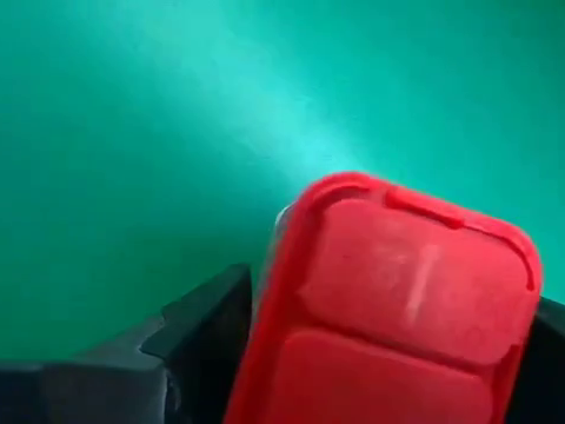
closer: point 474,219 or point 332,132 ... point 474,219
point 529,67 depth estimate ... 14.6 centimeters
point 463,68 observed depth ... 14.6 centimeters
